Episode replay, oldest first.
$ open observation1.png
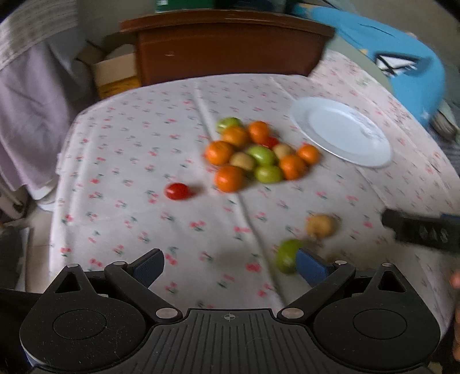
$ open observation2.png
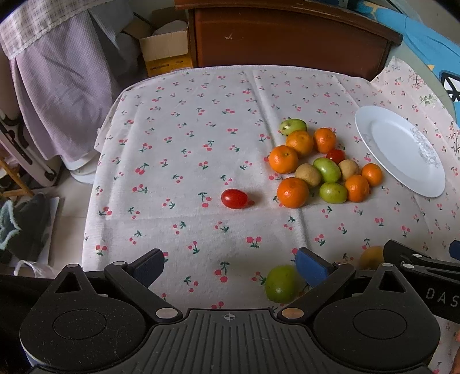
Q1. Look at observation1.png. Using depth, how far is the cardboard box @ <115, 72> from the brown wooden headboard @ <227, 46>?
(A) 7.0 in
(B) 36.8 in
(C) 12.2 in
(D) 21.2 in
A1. C

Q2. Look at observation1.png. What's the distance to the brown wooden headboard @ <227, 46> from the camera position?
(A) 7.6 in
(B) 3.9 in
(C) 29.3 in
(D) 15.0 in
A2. D

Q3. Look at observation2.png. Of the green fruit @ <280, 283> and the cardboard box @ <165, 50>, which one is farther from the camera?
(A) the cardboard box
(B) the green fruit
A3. A

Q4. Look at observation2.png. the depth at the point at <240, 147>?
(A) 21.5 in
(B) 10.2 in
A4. B

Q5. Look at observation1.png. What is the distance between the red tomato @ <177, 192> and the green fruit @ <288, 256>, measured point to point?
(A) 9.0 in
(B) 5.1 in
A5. B

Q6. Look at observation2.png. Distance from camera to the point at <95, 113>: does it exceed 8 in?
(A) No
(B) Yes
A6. B

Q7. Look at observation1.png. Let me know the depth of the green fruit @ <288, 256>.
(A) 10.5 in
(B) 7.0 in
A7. B

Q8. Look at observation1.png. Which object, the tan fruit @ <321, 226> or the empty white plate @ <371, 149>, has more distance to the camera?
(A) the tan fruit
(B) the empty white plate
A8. B

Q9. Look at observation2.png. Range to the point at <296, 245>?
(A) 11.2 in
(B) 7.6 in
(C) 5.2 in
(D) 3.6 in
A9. B

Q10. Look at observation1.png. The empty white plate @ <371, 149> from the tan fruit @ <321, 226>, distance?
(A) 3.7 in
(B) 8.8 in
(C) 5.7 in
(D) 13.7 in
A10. B

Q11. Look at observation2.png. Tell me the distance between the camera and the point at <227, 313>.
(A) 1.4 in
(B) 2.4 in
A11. B

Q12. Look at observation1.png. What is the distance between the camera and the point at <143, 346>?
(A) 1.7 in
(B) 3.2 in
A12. A

